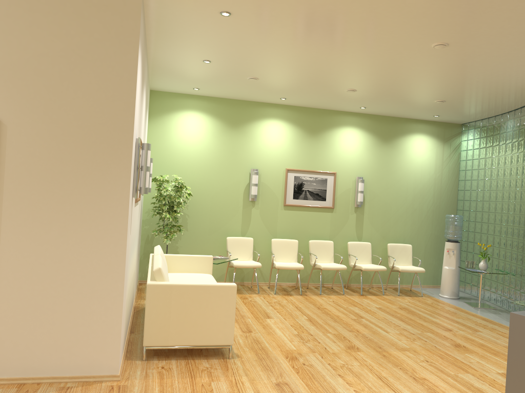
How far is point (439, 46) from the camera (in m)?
4.794
